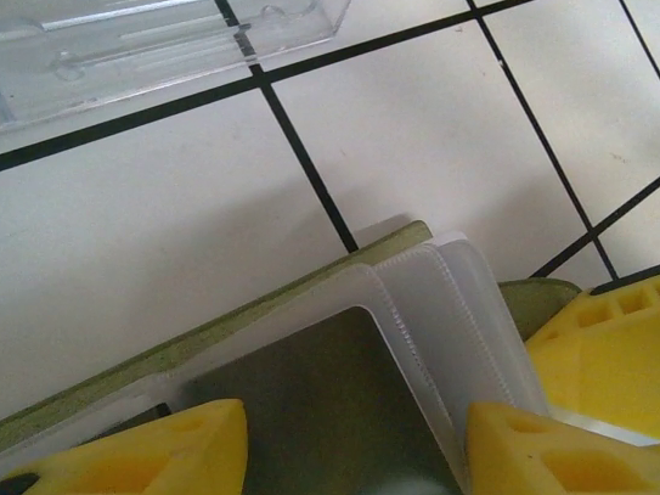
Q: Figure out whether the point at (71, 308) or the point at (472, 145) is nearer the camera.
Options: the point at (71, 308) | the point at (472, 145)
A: the point at (71, 308)
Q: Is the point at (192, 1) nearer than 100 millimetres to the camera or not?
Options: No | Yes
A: No
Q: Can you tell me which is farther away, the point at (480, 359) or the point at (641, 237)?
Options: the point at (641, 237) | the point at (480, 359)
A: the point at (641, 237)
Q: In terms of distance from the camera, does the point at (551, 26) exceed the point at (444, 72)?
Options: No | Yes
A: Yes
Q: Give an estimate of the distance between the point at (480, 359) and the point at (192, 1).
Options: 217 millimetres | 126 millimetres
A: 126 millimetres
